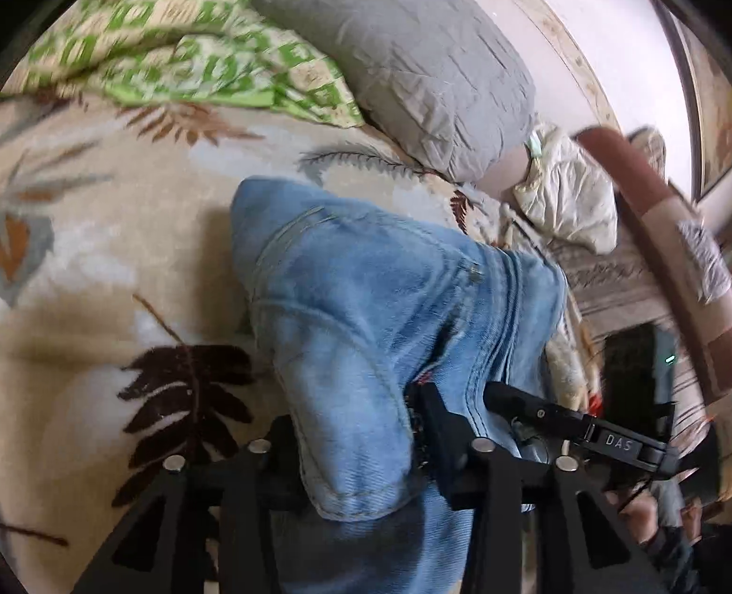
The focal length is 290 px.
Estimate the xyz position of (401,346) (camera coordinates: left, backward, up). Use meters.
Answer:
(-0.014, -0.112, -0.019)

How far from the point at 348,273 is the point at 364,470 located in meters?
0.063

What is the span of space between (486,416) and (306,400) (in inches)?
4.44

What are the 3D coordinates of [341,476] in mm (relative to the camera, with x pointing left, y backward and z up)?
(7, -68, -49)

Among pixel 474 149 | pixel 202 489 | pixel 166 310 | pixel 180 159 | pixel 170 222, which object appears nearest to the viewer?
pixel 202 489

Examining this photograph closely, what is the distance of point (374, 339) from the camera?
9.5 centimetres

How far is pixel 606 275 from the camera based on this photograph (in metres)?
0.555

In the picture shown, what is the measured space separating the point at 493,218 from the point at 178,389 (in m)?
0.536

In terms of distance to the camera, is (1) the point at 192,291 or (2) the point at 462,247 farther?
(2) the point at 462,247

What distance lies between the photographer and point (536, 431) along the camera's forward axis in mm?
143

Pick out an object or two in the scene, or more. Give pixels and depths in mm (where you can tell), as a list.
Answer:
- crumpled white cloth [571, 202]: 595 mm
- brown rail [652, 220]
- green checked cloth [203, 55]
- grey pillow [416, 74]: 285 mm
- leaf-patterned blanket [95, 258]

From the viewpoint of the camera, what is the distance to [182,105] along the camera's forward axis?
18.2cm

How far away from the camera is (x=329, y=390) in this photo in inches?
3.08

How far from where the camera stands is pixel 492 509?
4.8 centimetres

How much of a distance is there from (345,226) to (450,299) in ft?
0.188

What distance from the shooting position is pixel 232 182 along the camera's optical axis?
0.178 metres

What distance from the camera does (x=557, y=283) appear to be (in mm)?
167

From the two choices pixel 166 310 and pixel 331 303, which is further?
pixel 166 310
